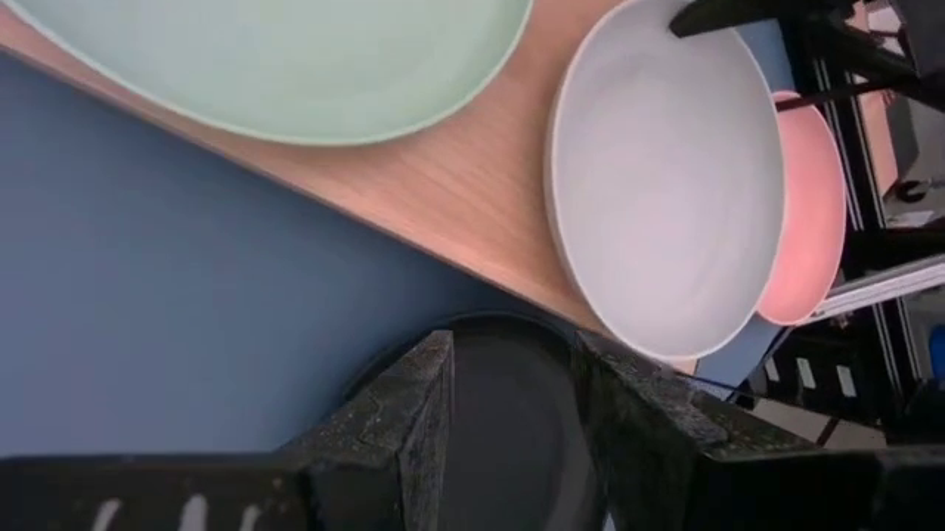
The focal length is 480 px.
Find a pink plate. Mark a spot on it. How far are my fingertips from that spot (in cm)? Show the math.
Where the fingertips would meet: at (520, 353), depth ≈ 11.0 cm
Pink plate: at (815, 208), depth ≈ 46.2 cm
Forward = object depth − fingertip depth = 46.2 − 11.0 = 35.2 cm
Right of the fingertips ≈ 32.1 cm
Down from the fingertips ≈ -7.9 cm
Straight-line distance = √(forward² + right² + down²) = √(35.2² + 32.1² + (-7.9)²) = 48.3 cm
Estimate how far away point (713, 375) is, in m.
0.402
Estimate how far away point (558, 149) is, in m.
0.255
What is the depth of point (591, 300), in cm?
23.7
